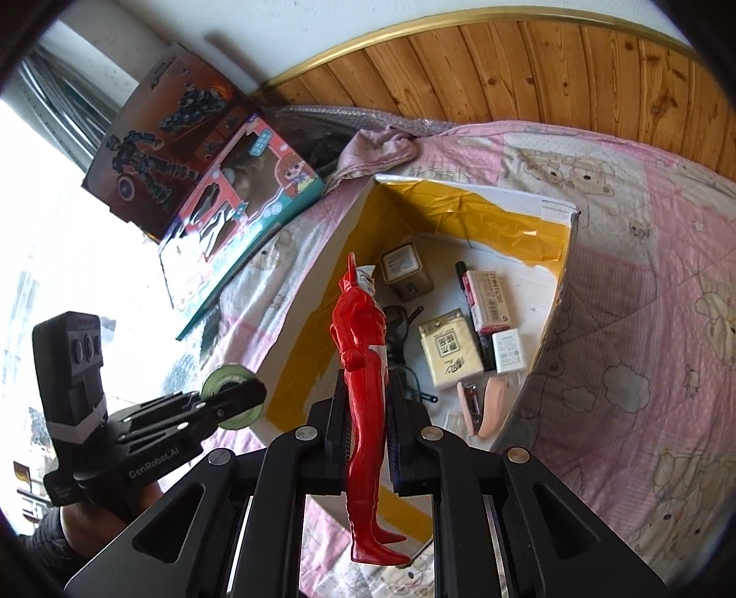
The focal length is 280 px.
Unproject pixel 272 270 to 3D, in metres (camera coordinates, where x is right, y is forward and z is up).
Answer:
(-0.163, 0.482, 0.066)

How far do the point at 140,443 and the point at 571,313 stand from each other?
0.375 metres

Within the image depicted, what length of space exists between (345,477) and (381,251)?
31.0 centimetres

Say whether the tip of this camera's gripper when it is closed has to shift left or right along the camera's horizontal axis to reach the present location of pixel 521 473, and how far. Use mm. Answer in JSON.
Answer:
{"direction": "right", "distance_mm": 40}

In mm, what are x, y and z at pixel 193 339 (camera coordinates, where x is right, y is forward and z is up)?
(-366, 531, -68)

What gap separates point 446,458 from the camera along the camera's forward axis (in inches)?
2.65

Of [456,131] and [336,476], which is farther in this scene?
[456,131]

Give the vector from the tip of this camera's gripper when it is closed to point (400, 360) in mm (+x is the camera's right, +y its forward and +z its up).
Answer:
(39, 185, -23)

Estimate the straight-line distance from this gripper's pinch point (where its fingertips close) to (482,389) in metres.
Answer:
0.174

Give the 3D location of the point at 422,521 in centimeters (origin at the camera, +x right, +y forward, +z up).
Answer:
(5.5, 21.0, -20.2)

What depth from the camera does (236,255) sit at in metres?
0.498

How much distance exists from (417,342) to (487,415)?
0.121m

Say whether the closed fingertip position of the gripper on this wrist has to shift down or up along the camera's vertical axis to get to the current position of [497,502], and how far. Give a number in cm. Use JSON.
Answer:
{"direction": "down", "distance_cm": 1.8}

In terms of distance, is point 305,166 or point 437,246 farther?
point 305,166

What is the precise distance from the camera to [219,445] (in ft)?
1.357

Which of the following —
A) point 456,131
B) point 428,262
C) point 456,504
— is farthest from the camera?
point 456,131

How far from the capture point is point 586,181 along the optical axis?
0.916 ft

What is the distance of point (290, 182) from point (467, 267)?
338 mm

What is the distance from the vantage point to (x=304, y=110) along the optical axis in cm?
51.7

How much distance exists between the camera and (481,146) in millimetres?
394

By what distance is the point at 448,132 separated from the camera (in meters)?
0.444

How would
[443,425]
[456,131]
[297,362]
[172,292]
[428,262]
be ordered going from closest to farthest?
[443,425] → [297,362] → [428,262] → [456,131] → [172,292]

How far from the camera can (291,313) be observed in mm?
283

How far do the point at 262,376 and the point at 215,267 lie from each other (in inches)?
13.77

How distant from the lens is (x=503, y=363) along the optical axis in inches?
9.83

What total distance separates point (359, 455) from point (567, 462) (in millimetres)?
249

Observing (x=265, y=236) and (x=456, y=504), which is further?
(x=265, y=236)
